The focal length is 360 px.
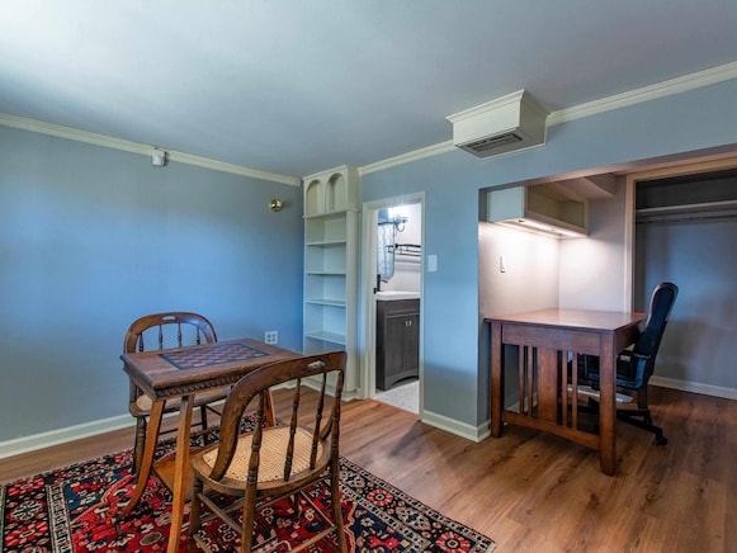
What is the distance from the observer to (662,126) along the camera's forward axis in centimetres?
184

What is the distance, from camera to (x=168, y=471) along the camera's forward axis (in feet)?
5.91

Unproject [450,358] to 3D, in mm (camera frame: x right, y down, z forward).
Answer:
(623, 616, 2725)

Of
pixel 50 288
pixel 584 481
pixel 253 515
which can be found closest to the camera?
pixel 253 515

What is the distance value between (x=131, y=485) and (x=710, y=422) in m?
4.02

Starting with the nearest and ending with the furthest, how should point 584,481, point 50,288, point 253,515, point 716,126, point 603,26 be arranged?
point 253,515
point 603,26
point 716,126
point 584,481
point 50,288

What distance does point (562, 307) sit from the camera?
3654mm

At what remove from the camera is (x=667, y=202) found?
3.77 metres

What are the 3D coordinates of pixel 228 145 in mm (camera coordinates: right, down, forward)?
(-1074, -1012, 2813)

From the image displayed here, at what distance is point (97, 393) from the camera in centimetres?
265

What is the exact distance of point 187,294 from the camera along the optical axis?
10.1ft

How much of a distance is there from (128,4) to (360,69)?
936 millimetres

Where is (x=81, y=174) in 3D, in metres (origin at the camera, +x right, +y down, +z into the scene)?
(-2.01, -0.72, 2.58)

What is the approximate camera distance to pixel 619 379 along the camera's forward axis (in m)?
2.59

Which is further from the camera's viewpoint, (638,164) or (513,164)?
(513,164)

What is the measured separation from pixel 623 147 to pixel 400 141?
1.40 m

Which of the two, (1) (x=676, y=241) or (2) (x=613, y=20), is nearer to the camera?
(2) (x=613, y=20)

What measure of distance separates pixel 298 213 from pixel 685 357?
164 inches

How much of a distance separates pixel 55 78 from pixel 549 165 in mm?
2730

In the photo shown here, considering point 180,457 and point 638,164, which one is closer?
point 180,457

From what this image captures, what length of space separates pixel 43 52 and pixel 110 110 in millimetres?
583

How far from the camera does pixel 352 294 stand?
3.39 m

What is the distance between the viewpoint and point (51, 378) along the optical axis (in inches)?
97.4
